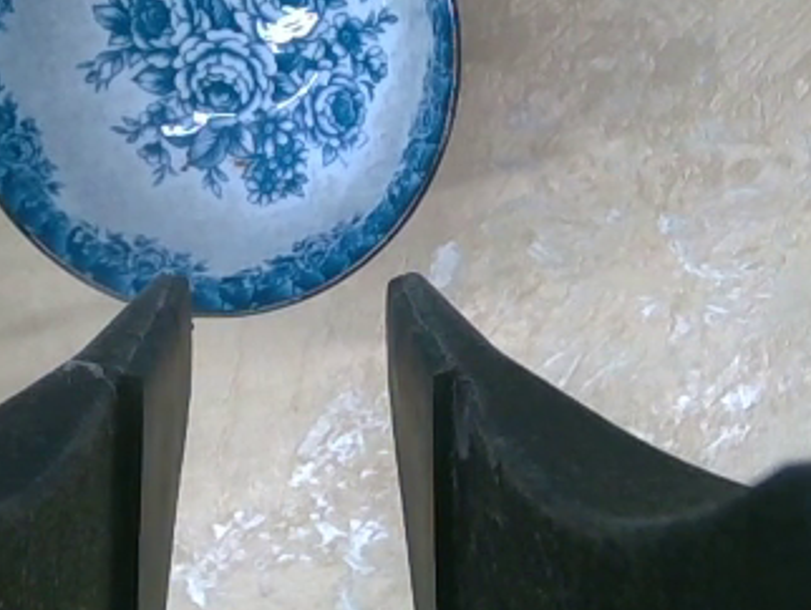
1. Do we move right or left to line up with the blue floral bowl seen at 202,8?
Left.
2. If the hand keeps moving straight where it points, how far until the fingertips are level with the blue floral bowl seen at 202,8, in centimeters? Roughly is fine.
Around 12 centimeters.
